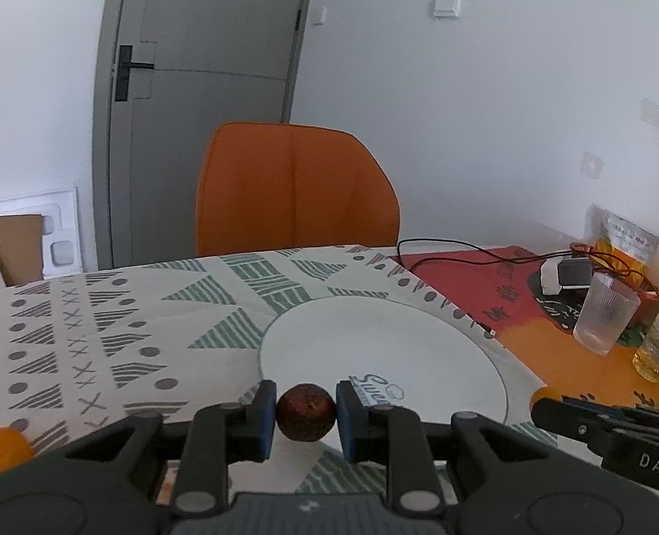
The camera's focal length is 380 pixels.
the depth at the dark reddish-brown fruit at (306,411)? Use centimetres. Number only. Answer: 12.4
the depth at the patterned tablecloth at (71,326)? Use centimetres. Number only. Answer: 30.7
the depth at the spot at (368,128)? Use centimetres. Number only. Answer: 129.5
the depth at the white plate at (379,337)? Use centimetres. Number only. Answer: 36.6
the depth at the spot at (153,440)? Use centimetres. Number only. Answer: 7.7
